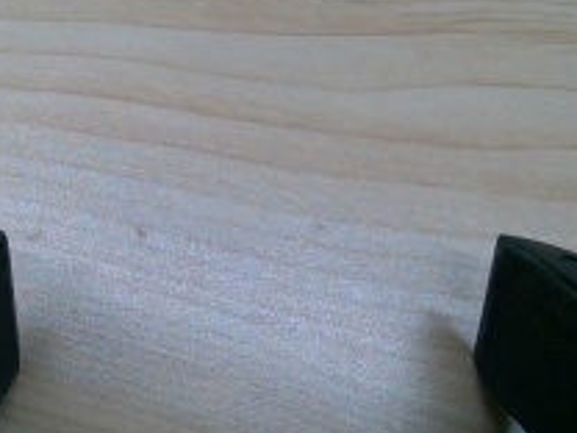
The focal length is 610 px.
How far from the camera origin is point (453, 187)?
0.409 ft

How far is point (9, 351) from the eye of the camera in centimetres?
8.8

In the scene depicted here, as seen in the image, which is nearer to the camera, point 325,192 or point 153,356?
point 153,356

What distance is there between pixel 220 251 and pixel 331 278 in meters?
0.021

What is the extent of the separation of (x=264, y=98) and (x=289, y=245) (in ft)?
0.116

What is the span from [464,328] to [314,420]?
0.032 meters

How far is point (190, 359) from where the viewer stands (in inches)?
3.90

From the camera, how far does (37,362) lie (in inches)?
3.73

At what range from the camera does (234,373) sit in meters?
0.099

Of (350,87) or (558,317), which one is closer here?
(558,317)

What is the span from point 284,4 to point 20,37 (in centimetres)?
6.1

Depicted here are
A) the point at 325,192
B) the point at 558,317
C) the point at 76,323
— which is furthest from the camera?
the point at 325,192

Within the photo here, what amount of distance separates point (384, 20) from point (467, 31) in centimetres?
1.9

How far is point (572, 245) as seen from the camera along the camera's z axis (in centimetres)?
12.2

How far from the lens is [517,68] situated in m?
0.144

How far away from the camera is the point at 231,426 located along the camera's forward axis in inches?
3.73

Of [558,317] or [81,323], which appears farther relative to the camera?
[81,323]

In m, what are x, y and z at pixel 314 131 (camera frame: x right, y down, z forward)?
(0.005, -0.017, 0.127)

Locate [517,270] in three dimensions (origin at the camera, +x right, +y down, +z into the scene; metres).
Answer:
(0.030, 0.007, 0.086)

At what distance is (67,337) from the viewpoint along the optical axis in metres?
0.098

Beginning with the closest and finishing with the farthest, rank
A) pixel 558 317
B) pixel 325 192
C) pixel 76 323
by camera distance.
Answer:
pixel 558 317 < pixel 76 323 < pixel 325 192

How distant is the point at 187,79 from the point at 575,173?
82 mm

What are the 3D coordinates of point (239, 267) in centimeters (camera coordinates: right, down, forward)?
(-0.9, 0.9, 10.9)
